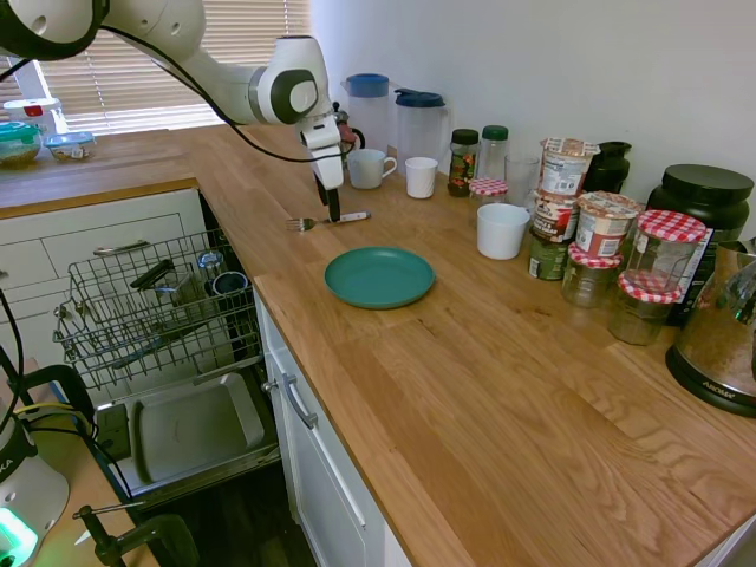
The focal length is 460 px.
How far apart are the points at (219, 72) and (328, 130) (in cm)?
20.4
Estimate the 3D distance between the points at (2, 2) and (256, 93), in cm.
39.2
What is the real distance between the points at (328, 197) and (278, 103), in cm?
22.6
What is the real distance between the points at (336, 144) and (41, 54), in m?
0.487
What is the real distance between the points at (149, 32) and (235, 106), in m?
0.237
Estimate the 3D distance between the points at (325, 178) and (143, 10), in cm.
39.2
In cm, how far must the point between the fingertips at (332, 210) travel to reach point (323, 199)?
4.4
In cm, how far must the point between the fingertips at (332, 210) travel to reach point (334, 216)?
5.0
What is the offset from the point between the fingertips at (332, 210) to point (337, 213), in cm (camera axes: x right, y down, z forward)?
1.5, 1.3, -4.9
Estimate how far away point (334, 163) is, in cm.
84.8
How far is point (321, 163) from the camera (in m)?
0.841
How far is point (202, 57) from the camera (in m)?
0.726
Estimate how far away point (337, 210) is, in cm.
95.3
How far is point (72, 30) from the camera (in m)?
0.422
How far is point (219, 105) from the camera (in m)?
0.791
